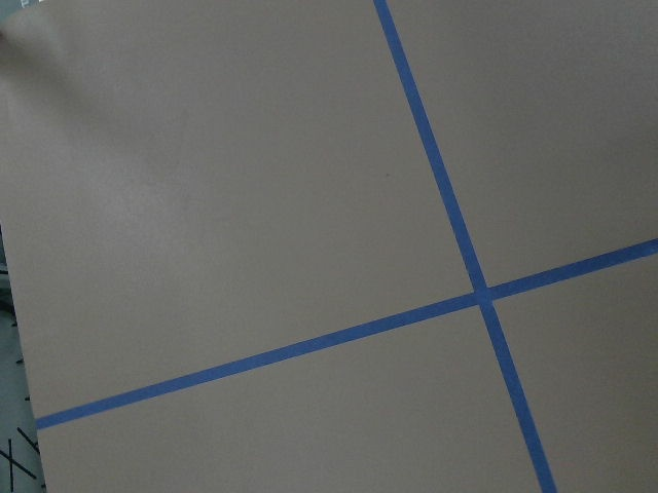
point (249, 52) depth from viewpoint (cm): 41.9
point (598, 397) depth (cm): 33.1
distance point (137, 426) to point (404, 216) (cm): 28.0
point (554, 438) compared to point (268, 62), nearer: point (554, 438)
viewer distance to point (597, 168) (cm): 35.0
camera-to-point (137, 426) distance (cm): 39.8
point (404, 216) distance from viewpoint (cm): 37.4
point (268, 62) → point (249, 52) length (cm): 2.1
